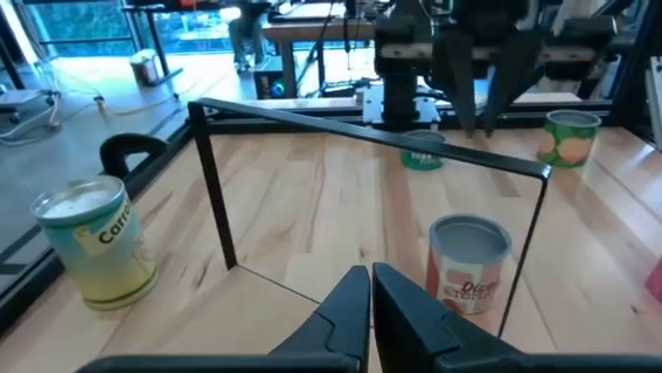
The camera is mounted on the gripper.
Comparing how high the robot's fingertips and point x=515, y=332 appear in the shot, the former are higher.
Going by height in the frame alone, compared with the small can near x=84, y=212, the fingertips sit lower.
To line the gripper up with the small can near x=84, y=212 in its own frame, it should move 20.2 cm left and 4.2 cm down.
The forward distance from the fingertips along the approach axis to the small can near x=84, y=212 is 17.5 cm.
